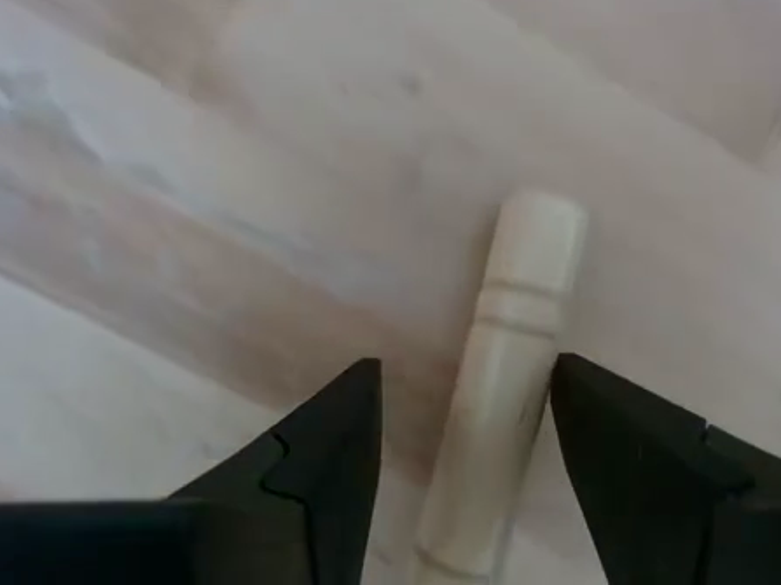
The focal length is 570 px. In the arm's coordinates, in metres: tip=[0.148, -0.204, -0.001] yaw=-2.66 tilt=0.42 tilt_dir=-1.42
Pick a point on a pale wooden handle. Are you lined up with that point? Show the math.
Pale wooden handle: at (511, 367)
Going straight down, the gripper lands at: (462, 375)
Gap right in the picture ≈ 0.006 m
Gap up in the picture ≈ 0.003 m
Picture right, in the arm's axes = (cos(yaw), sin(yaw)) = (cos(-2.66), sin(-2.66)) = (-0.886, -0.463)
Picture up, in the arm's axes = (-sin(yaw), cos(yaw)) = (0.463, -0.886)
Move = gap right × picture right + gap up × picture up = 0.006 × (-0.886, -0.463) + 0.003 × (0.463, -0.886) = (-0.004, -0.005) m
Target = tip + move = (0.148, -0.204) + (-0.004, -0.005) = (0.144, -0.209) m
Length of the move = √((-0.004)² + (-0.005)²) = 0.006 m
Lined up (within 0.02 m)? 0.006 < 0.02, so yes
